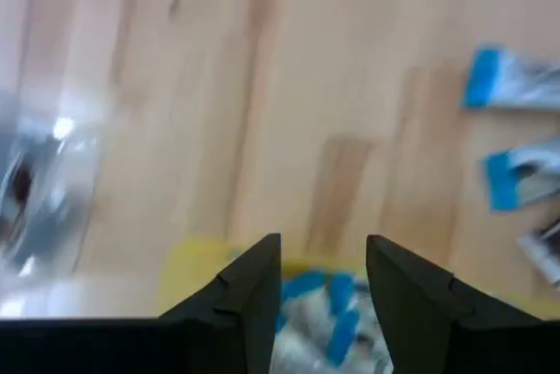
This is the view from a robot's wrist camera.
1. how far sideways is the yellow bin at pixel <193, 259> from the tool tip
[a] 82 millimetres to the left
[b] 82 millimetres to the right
a
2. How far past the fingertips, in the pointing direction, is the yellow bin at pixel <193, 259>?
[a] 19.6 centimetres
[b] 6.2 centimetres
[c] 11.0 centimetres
c
